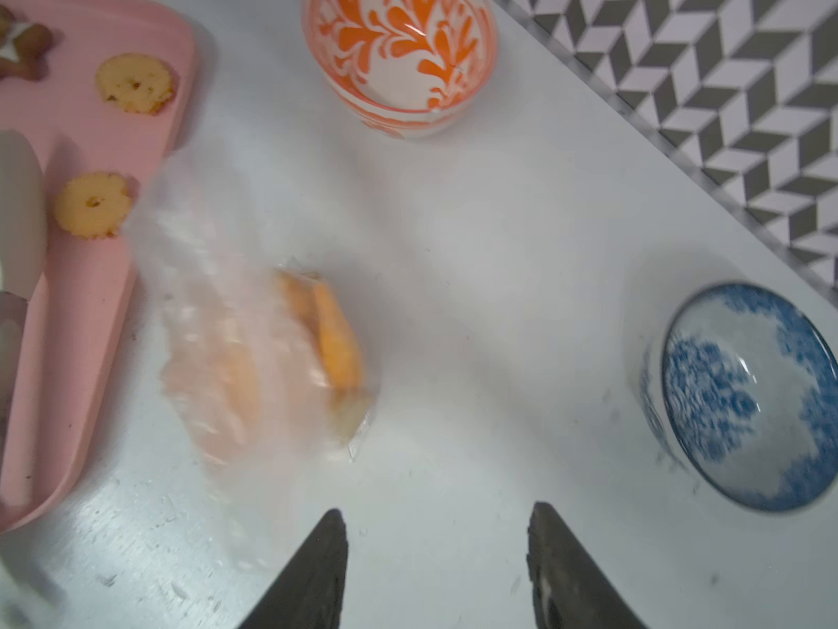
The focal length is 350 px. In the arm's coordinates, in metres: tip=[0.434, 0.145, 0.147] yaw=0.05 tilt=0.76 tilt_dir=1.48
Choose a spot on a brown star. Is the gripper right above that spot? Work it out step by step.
Brown star: at (3, 52)
Where the gripper would land: (394, 480)
Error right in the picture ~ -0.256 m
Error up in the picture ~ 0.241 m
Picture right, in the arm's axes = (cos(yaw), sin(yaw)) = (cos(0.05), sin(0.05)) = (0.999, 0.050)
Picture up, in the arm's axes = (-sin(yaw), cos(yaw)) = (-0.050, 0.999)
Move = error right * picture right + error up * picture up = -0.256 * (0.999, 0.050) + 0.241 * (-0.050, 0.999) = (-0.268, 0.228) m
Goal = tip + move = (0.434, 0.145) + (-0.268, 0.228) = (0.166, 0.373) m
Distance to move = sqrt((-0.268)**2 + 0.228**2) = 0.352 m
Lined up (within 0.02 m)? 0.352 >= 0.02, so no
